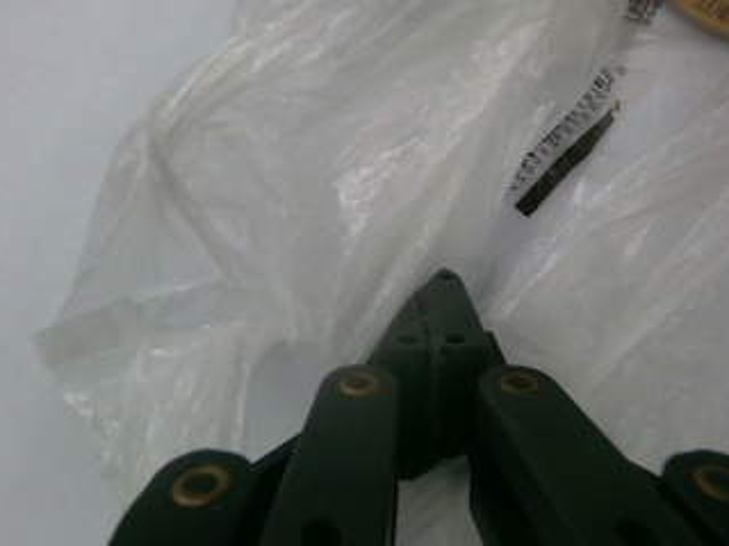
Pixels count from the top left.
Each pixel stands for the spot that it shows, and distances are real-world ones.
Operator: distance point x=716, y=53 and point x=347, y=126
Robot: 8.6 cm
Operator: Measure how far point x=404, y=144 and point x=668, y=92 are from each other.
Robot: 6.4 cm
Operator: How far off is point x=723, y=199 from whoever took this picture?
Robot: 10.8 cm
